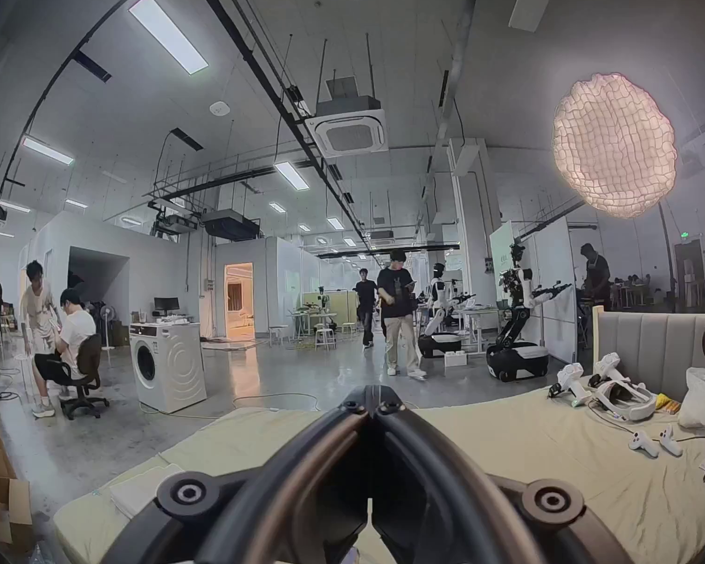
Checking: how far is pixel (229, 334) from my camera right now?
7.32 m
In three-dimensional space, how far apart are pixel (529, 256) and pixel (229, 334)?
7.75 m
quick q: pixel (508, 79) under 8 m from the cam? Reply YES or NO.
YES
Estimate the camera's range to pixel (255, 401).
2.55 m
